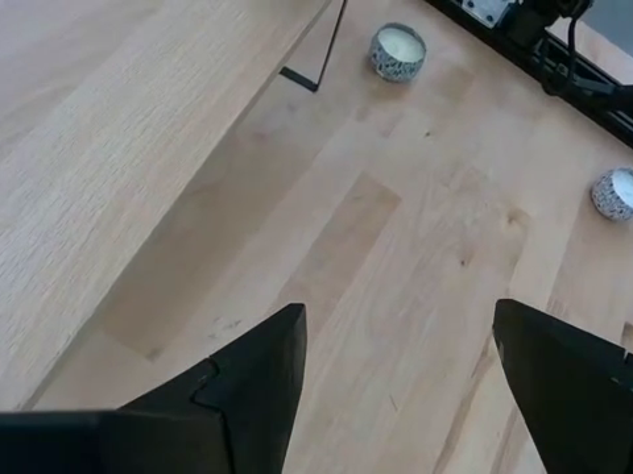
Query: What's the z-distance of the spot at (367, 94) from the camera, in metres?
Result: roughly 0.468 m
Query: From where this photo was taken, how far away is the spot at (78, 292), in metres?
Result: roughly 0.200 m
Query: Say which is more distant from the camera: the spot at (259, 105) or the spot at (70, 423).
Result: the spot at (259, 105)
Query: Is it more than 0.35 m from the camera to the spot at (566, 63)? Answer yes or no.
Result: yes
